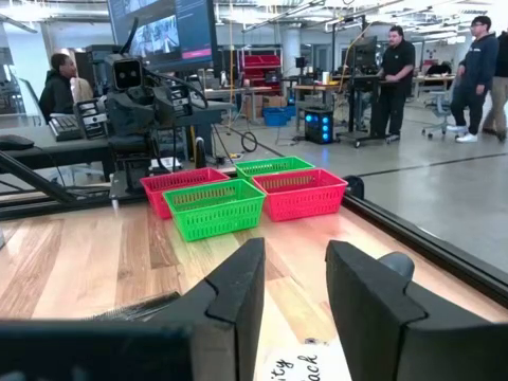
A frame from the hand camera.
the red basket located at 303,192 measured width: 0.142 m
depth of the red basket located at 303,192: 0.587 m
